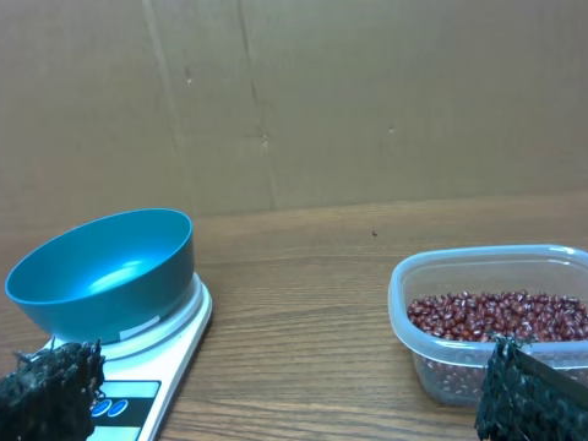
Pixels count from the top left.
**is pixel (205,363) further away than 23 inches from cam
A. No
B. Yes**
A.

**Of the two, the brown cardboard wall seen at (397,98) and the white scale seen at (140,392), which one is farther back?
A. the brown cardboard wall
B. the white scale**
A.

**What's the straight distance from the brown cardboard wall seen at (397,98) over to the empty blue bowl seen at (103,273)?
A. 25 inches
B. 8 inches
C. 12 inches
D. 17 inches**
D.

